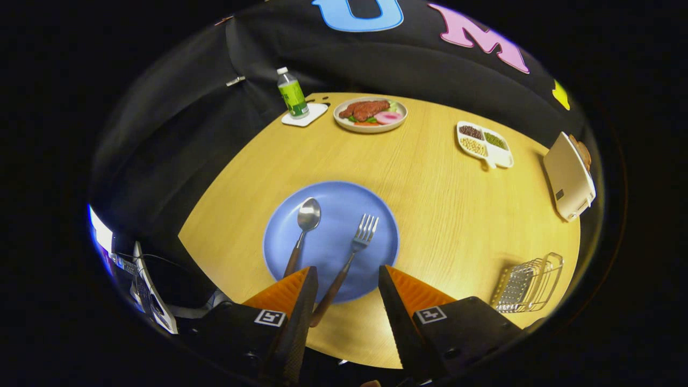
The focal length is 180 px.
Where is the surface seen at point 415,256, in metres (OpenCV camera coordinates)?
(0.098, 0.093, 0.230)

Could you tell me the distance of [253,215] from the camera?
31.5 cm

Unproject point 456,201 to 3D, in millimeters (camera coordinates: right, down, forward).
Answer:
(189, 2, 267)

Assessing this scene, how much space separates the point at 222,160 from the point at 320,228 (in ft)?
2.445

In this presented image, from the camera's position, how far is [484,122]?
400 mm

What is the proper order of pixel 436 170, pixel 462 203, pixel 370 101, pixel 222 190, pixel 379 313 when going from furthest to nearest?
pixel 370 101 > pixel 222 190 > pixel 436 170 > pixel 462 203 > pixel 379 313

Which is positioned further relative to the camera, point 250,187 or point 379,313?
point 250,187

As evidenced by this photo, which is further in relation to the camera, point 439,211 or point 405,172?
point 405,172

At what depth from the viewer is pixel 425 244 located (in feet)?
0.777

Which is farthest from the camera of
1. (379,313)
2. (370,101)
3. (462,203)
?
(370,101)

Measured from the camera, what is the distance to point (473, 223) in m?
0.239

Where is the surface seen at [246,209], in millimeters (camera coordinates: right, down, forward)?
(-211, 21, 325)

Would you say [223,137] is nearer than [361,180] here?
No

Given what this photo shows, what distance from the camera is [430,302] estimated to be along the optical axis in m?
0.080

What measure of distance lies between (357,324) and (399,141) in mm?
416

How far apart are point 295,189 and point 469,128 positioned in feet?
1.613

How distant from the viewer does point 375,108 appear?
434 millimetres

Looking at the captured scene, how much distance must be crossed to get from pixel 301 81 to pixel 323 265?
2.924ft

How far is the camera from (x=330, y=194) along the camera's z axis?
0.299m

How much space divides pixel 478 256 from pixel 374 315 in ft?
0.610

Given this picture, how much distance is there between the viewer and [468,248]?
0.218 metres

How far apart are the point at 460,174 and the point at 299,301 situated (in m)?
0.353

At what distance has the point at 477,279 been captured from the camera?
0.186 m
